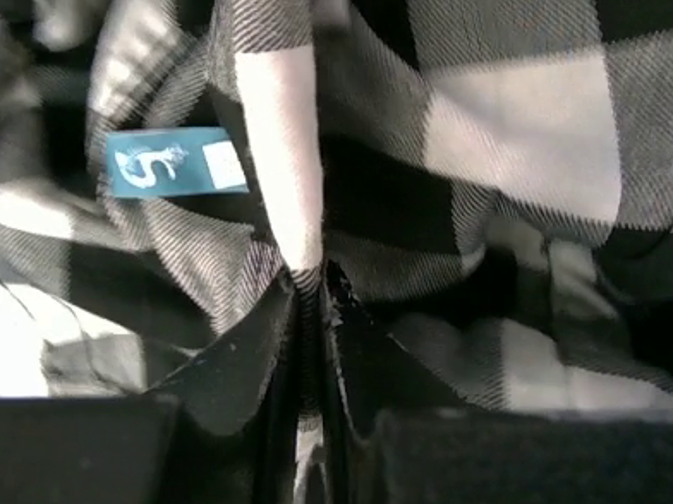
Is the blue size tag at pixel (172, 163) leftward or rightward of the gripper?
left

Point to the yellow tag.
I can't tell, because I don't see any yellow tag.

